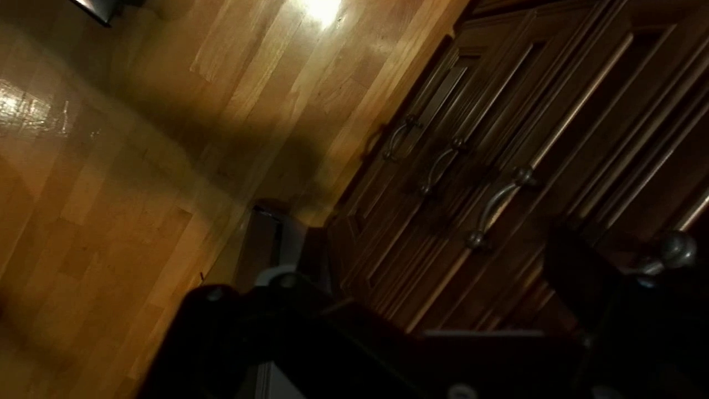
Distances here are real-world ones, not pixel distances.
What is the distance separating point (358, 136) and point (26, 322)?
3.130 ft

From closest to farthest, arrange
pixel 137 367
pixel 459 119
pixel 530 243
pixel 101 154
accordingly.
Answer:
1. pixel 530 243
2. pixel 459 119
3. pixel 101 154
4. pixel 137 367

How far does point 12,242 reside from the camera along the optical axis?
3.123 ft

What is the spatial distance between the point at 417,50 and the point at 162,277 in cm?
84.0

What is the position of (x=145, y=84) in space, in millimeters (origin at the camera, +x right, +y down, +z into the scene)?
(-457, -252, 877)

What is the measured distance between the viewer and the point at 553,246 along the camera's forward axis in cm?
15.6

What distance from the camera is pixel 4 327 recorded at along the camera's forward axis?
1.020 meters

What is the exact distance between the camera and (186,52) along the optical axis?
2.846 ft

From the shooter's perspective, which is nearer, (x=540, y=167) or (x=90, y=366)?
(x=540, y=167)

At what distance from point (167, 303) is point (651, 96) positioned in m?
1.094

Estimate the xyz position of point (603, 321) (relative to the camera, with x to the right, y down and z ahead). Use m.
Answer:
(0.056, 0.028, 0.093)

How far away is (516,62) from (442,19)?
1.433ft

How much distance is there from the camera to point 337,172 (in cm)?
100.2

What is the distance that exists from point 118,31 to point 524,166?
0.851m

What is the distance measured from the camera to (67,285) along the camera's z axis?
1.007m

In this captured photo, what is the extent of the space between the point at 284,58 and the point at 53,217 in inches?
25.65

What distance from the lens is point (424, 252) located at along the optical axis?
0.511 m

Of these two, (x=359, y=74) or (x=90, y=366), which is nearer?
(x=359, y=74)

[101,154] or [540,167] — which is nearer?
[540,167]

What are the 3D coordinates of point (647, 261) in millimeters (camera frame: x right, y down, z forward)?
(185, 38, 259)

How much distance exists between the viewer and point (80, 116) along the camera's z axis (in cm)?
88.1

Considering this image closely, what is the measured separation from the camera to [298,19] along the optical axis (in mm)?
876

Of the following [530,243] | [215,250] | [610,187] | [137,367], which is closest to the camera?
[610,187]
